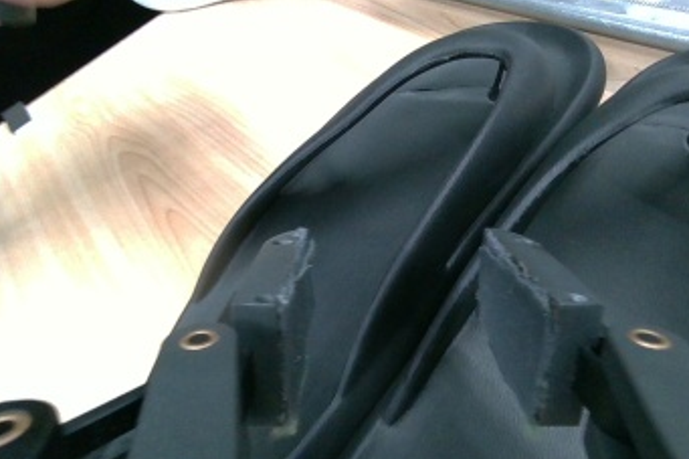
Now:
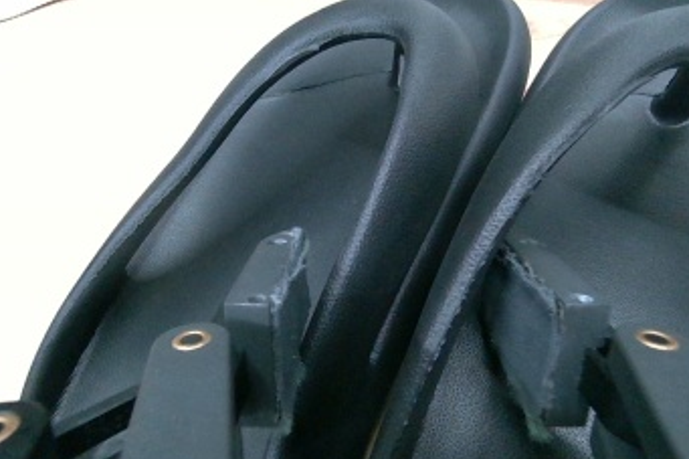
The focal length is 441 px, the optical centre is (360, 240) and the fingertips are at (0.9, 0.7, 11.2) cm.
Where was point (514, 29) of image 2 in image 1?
[593, 68]
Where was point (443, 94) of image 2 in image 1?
[527, 99]
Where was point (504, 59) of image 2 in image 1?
[581, 87]
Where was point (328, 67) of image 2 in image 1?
[451, 76]
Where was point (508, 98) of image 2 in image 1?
[576, 113]
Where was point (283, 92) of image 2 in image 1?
[413, 90]
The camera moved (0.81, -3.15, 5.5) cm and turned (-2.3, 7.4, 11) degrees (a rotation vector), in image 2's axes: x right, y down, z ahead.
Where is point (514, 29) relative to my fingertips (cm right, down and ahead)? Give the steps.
In image 1: (593, 68)
Lens distortion: small
Without the rotation = (593, 68) rotated by (2.3, -7.4, -11) degrees = (492, 22)
Disparity in x = 492 − 514 = -22 px
Pixels from centre = 492 − 360 = 132 px
Depth = (focal length × move right − pixels from centre × move ahead) / disparity = (441 × 0.81 − 132 × 5.5) / (-22) = (357.21 − 726) / (-22) = -368.79 / (-22) = 16.8 cm
Right of the camera = (x − centre x) × depth / focal length = (514 − 360) × 16.8 / 441 = 5.9 cm
Down from the camera = (y − centre y) × depth / focal length = (29 − 240) × 16.8 / 441 = -8.0 cm
From the fingertips = (right, down, depth) − fingertips = (5.9, -8.0, 16.8) − (0.9, 0.7, 11.2) = (5.0, -8.7, 5.6) cm
Would the fingertips close on that exact spot? no
